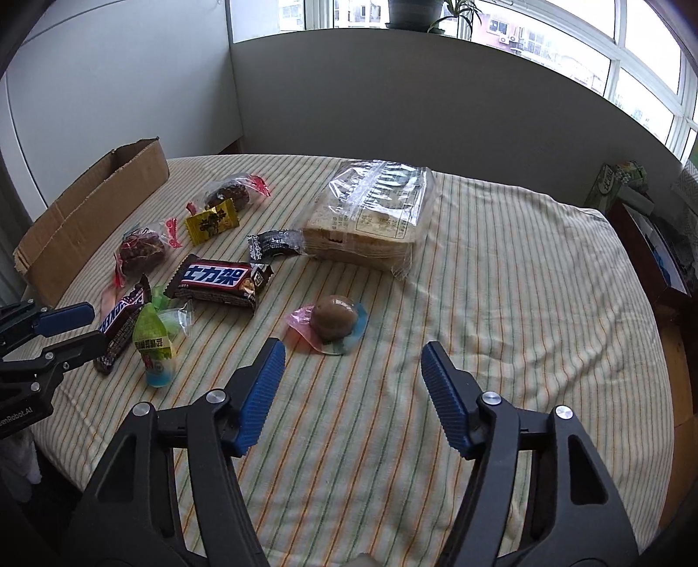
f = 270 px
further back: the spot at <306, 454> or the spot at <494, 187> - The spot at <494, 187>.
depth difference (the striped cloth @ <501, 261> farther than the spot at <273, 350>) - 9 centimeters.
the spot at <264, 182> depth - 25 centimeters.
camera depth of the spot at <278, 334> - 16 centimeters.
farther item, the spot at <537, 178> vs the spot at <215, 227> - The spot at <537, 178>.
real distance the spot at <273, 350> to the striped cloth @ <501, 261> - 19 centimeters.
